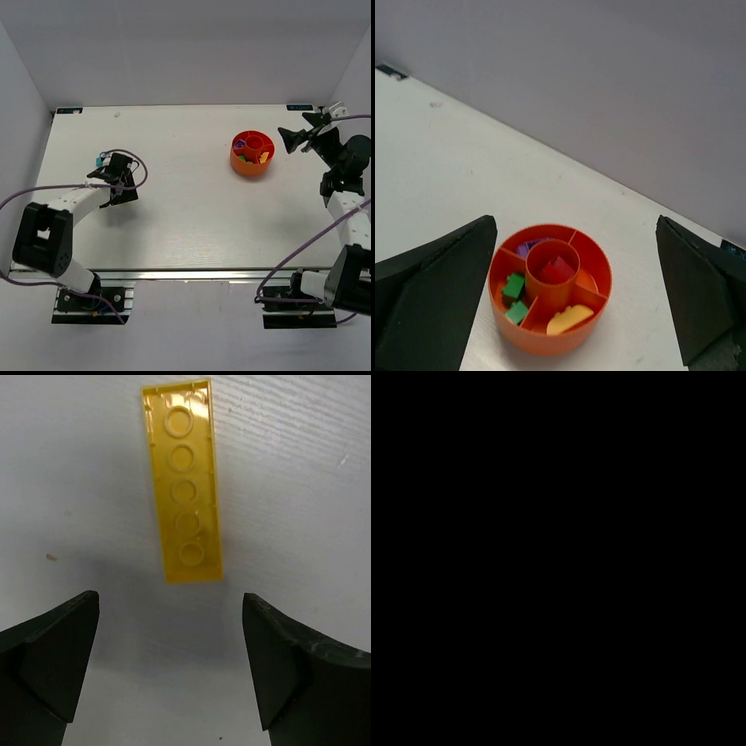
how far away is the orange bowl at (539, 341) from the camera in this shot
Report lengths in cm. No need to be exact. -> 33
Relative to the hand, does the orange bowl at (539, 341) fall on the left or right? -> left
